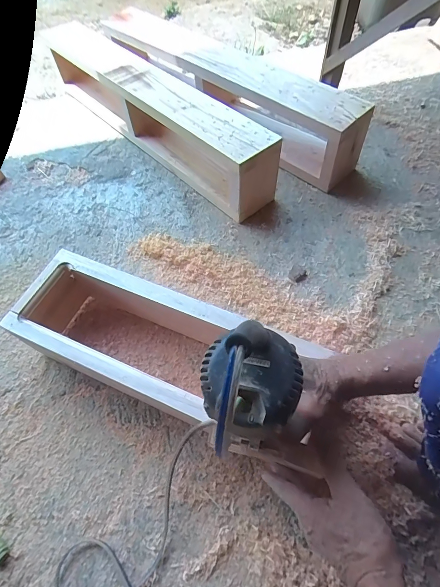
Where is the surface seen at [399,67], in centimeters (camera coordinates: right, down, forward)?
(53.2, -66.9, 98.4)

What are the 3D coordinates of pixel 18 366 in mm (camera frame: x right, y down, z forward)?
(-350, 127, 574)

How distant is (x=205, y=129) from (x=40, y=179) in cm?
46.2

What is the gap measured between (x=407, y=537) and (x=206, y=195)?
0.670 metres

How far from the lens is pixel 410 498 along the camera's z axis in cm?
42.5

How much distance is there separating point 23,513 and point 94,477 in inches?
4.03

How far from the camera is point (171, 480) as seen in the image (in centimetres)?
46.9

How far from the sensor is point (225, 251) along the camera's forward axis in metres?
0.672

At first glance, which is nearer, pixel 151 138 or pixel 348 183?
pixel 348 183

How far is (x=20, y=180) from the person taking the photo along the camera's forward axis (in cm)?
82.7

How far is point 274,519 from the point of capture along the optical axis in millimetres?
438

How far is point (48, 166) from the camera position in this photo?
850 millimetres

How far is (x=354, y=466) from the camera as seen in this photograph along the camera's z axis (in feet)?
1.512

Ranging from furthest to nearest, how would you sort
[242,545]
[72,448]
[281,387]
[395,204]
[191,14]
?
[191,14], [395,204], [72,448], [242,545], [281,387]

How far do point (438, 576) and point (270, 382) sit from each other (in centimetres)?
40.3

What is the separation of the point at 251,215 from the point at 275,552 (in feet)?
1.887

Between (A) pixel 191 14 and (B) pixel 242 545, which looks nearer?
(B) pixel 242 545

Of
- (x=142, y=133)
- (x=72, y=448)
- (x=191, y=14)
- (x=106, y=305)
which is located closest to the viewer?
(x=72, y=448)

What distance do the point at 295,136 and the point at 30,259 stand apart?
26.12 inches

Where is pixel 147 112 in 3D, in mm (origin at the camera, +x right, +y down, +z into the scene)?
(-156, -390, 714)

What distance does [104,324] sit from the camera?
60.0 cm

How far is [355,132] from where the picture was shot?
2.079ft

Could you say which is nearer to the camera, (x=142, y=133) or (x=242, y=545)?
(x=242, y=545)
